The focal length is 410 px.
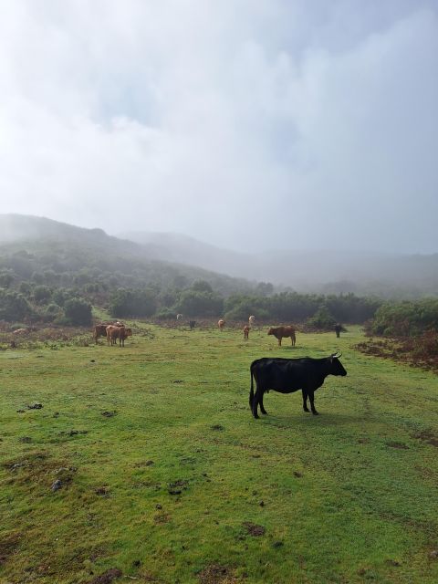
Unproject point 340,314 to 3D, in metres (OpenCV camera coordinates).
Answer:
(15.85, 2.91, 53.38)

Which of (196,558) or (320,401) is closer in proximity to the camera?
(196,558)

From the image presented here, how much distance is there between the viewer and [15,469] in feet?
26.8

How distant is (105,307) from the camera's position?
55875 mm

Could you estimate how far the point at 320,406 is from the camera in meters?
13.1

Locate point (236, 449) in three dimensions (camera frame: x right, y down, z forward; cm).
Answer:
(41, 362, 942)

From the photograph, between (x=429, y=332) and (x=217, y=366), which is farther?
(x=429, y=332)

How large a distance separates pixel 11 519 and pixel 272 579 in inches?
170

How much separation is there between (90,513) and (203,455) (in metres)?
2.78

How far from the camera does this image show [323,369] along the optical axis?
43.9 feet

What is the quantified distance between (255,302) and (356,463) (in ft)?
154

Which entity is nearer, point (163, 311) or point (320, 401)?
point (320, 401)

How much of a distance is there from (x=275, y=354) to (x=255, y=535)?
54.9ft

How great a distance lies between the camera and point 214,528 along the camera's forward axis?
21.2ft

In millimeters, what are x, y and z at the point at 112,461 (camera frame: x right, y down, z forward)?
(-2254, 3588, 8695)

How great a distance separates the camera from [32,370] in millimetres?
17797

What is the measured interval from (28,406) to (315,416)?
8.52m

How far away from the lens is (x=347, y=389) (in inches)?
604

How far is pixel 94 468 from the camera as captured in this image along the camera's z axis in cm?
832

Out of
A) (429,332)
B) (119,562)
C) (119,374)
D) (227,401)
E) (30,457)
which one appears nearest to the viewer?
(119,562)

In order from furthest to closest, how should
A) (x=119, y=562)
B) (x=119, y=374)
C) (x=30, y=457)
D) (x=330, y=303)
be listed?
(x=330, y=303) > (x=119, y=374) > (x=30, y=457) > (x=119, y=562)

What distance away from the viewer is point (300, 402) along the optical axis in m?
13.6

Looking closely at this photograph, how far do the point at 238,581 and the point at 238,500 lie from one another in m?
1.83
